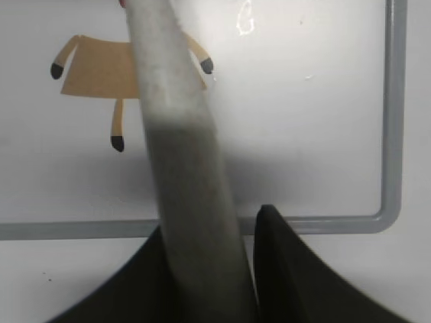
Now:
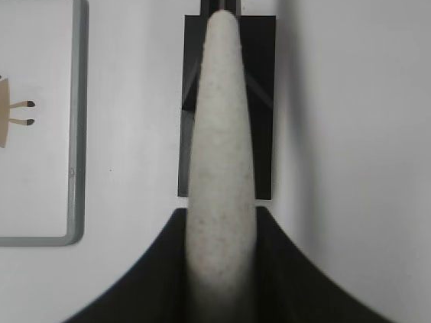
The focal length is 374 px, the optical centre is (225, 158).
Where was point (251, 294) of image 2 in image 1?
on the gripper
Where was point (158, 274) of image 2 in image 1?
on the gripper
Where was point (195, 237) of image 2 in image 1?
moved
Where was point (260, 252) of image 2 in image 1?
on the gripper
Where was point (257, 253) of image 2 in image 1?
on the gripper
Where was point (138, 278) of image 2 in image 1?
on the gripper
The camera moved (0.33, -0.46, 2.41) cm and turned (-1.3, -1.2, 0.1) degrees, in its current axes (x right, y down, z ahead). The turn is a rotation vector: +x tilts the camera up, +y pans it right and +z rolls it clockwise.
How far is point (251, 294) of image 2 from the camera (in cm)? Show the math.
In image 1: it moves with the camera, so can't triangulate
Estimated depth ~ 9.2 cm
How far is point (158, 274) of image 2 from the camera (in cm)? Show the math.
In image 1: it moves with the camera, so can't triangulate
Estimated depth ~ 8.0 cm
